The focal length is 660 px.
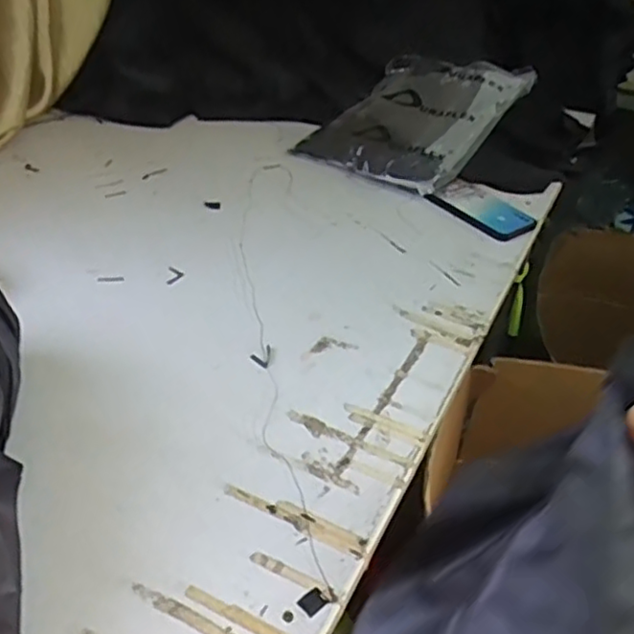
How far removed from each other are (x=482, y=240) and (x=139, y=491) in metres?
0.569

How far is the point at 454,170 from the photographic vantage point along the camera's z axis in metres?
0.975

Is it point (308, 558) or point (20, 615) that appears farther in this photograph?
point (308, 558)

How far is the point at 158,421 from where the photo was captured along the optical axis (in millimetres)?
605

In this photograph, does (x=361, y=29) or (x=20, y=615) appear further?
(x=361, y=29)

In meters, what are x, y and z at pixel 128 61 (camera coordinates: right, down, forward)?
(-0.332, -0.450, 1.165)

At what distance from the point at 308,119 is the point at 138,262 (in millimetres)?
493

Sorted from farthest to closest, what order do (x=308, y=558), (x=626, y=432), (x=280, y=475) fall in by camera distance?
1. (x=280, y=475)
2. (x=308, y=558)
3. (x=626, y=432)

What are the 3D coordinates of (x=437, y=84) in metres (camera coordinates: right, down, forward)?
(0.196, -0.379, 1.080)

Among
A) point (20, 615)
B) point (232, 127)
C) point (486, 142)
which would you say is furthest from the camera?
point (232, 127)

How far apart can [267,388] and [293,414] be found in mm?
42

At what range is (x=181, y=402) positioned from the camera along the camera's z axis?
62.6 centimetres

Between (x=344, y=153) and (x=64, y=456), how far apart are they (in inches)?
24.90

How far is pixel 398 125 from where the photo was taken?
1047 mm

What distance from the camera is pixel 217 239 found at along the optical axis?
83.8cm

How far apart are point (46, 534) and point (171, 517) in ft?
0.307

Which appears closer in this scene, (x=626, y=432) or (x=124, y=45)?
(x=626, y=432)

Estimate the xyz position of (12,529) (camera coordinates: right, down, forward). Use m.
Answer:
(-0.213, 0.148, 0.462)

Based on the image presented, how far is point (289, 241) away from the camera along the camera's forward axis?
839mm

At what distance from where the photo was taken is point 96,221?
2.779 ft

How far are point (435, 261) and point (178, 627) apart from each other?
1.723ft

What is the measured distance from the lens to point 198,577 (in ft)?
1.609

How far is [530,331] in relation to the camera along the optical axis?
1219 millimetres
